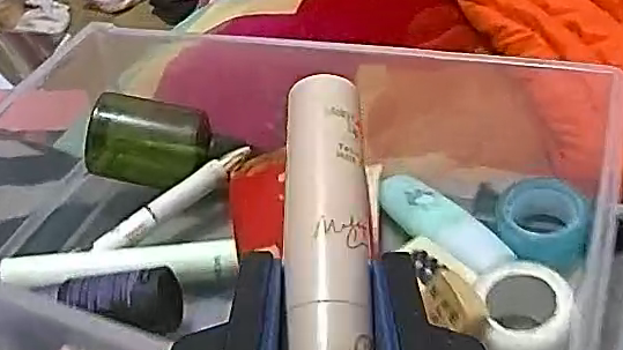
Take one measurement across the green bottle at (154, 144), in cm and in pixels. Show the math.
Real size ≈ 6.1 cm
Edge pixels: (87, 129), (214, 158)
Apparent size = √((214 − 87)² + (158 − 129)²) = 130 px
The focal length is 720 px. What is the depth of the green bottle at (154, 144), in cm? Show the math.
Distance from the camera = focal length × real size / apparent size = 720 × 6.1 / 130 = 33.8 cm
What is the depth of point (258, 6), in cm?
62.2
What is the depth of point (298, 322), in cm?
11.0
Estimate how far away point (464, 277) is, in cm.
25.4
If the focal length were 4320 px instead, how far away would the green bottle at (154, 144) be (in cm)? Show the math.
Distance from the camera = focal length × real size / apparent size = 4320 × 6.1 / 130 = 202.7 cm
